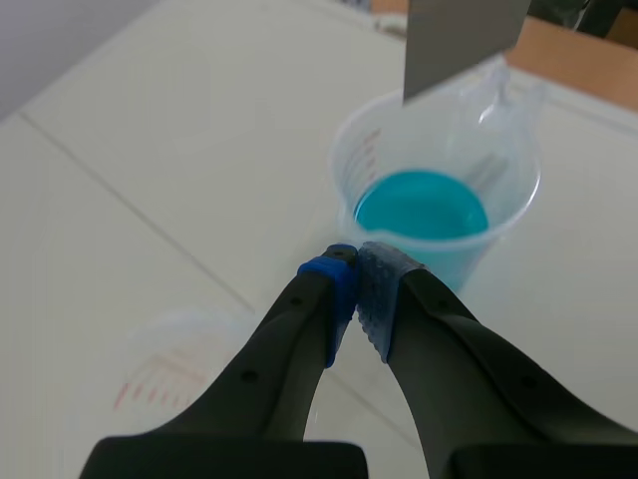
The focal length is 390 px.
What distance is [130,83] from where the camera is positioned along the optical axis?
362mm

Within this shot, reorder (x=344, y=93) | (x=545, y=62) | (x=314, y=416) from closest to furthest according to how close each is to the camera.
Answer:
(x=314, y=416) → (x=344, y=93) → (x=545, y=62)

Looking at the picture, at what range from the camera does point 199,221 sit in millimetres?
284

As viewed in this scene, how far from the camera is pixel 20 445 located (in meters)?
0.233

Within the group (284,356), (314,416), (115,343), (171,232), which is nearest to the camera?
(284,356)

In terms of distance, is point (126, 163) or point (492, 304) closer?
point (492, 304)

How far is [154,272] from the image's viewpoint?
0.890 feet

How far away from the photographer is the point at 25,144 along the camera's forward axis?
13.64 inches

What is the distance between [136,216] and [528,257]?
0.274 meters

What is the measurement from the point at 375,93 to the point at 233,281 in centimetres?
18.7

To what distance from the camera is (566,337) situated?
8.41 inches

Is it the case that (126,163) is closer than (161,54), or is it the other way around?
(126,163)

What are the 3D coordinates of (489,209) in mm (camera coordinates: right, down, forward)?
(106, -24, 248)

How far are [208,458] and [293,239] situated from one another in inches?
8.75

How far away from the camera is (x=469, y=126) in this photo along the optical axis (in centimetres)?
23.3

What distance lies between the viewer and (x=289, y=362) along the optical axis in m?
0.075

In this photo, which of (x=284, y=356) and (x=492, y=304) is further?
(x=492, y=304)

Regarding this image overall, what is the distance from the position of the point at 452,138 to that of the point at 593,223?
10.2cm

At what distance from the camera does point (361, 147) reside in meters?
0.218

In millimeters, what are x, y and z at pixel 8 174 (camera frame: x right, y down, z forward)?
(-269, -63, 333)

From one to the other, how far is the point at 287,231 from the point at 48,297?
17.7 centimetres

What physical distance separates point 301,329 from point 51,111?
0.397 m

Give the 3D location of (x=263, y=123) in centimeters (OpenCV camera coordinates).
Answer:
(-4.7, -10.1, 31.7)
